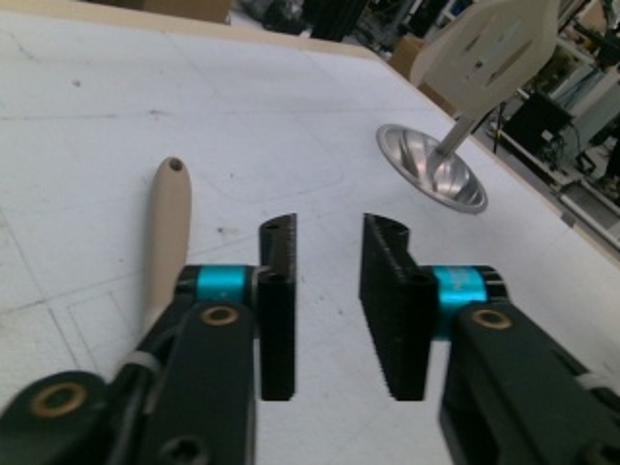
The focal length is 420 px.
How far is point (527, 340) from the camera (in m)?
0.064
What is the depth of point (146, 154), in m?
0.276
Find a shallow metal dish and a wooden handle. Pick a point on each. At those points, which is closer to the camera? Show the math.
Shallow metal dish: pixel (440, 175), depth ≈ 46.0 cm
Wooden handle: pixel (169, 200), depth ≈ 23.4 cm
Depths: 23.4 < 46.0
Closer: wooden handle
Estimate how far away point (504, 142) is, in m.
2.783
